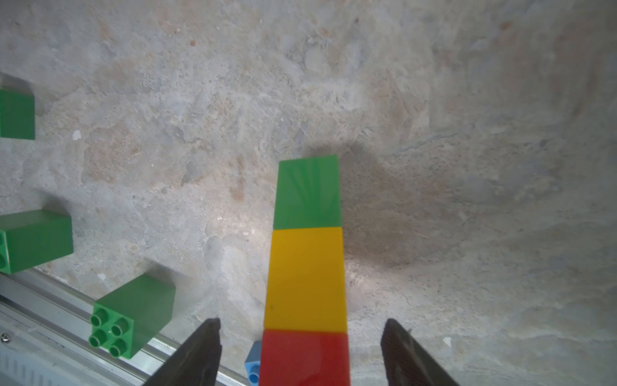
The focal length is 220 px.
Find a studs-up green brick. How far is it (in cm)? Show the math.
Location: (131, 314)
Endpoints: (110, 292), (152, 337)
Apparent size = √((152 − 110)² + (337 − 292)²) = 62 px
Actual size ≈ 4.3 cm
Distance = focal length × actual size / apparent size = 220 × 4.3 / 62 = 15.3 cm
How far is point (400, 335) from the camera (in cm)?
8.1
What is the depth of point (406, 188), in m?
0.133
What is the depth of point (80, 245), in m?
0.189
